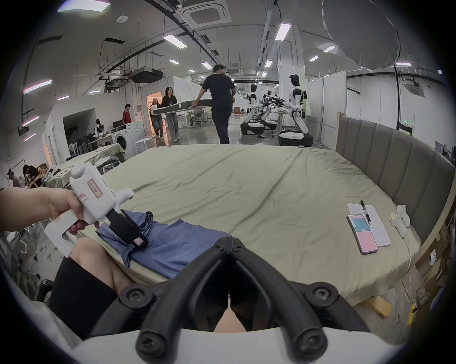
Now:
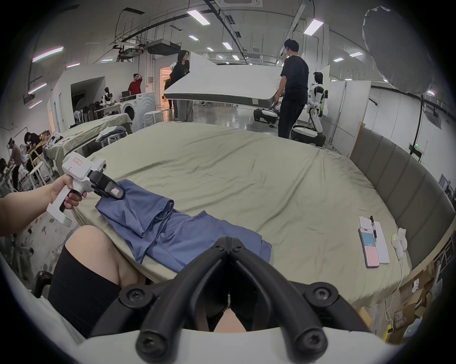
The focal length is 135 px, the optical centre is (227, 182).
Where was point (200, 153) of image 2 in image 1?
[183, 172]
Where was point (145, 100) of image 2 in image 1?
[134, 129]
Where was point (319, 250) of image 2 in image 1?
[298, 243]
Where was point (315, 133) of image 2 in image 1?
[302, 135]
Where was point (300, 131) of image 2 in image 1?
[286, 136]
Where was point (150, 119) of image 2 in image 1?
[142, 146]
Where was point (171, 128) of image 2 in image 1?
[159, 152]
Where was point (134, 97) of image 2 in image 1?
[124, 127]
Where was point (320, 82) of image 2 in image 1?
[298, 84]
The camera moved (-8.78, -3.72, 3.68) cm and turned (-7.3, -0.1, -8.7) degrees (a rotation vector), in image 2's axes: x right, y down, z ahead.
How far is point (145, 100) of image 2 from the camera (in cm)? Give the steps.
Same point in image 1: (134, 129)
Lens distortion: too large to triangulate
Depth: about 214.1 cm
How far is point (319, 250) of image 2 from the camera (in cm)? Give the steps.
Same point in image 1: (298, 243)
Lens distortion: too large to triangulate
Depth: about 28.3 cm
